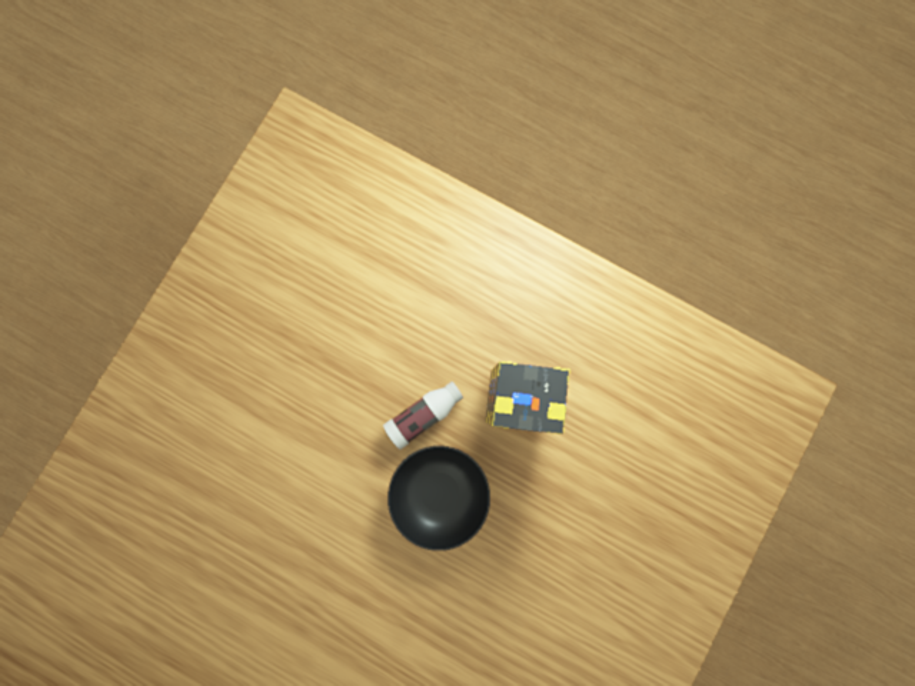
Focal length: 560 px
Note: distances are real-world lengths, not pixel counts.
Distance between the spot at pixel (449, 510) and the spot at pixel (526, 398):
0.255 m
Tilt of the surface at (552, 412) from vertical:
90°
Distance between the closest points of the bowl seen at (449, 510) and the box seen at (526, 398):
0.051 m
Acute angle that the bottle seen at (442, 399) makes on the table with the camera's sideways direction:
36°
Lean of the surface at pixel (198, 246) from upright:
90°
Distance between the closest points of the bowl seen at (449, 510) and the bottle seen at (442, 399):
0.018 m
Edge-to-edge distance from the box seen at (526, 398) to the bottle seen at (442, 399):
0.036 m
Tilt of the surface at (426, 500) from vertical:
88°
